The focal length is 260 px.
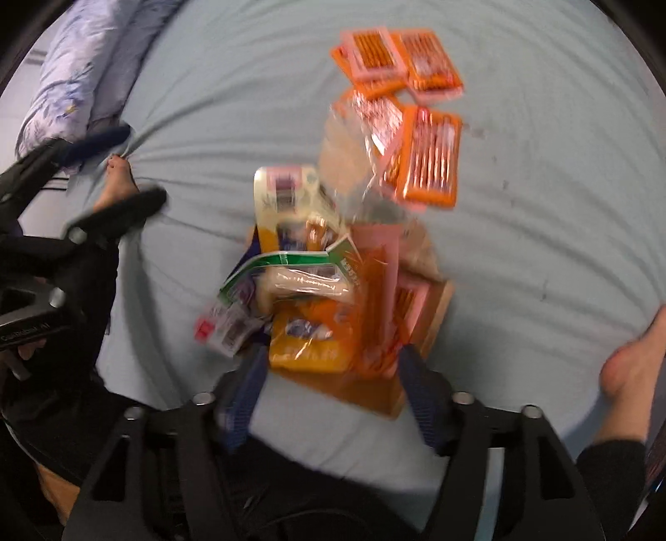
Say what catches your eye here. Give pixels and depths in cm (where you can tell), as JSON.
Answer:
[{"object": "sheet", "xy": [184, 229], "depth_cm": 31.1}, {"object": "patterned quilt", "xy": [79, 71]}, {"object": "cardboard box", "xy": [433, 325]}]

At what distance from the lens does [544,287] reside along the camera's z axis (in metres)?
0.191

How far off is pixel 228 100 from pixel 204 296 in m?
0.278

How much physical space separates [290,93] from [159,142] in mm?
257

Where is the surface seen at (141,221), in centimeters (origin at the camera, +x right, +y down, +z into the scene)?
(-9.4, -3.0, 10.0)

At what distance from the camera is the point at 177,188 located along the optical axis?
0.311 m

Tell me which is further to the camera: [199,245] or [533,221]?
[199,245]

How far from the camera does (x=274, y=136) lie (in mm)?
259

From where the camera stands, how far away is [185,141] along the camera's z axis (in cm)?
30.1

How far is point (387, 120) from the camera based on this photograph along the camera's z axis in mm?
221

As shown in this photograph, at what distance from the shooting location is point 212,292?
0.304m

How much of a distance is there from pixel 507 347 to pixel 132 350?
61.3cm

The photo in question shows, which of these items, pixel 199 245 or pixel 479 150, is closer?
pixel 479 150

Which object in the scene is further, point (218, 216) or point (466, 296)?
point (218, 216)

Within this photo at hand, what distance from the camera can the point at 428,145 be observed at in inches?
8.34

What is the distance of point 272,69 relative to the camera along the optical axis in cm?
25.0

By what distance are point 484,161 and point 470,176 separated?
0.024 metres

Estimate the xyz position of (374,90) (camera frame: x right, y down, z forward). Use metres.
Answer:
(0.046, -0.203, 0.215)
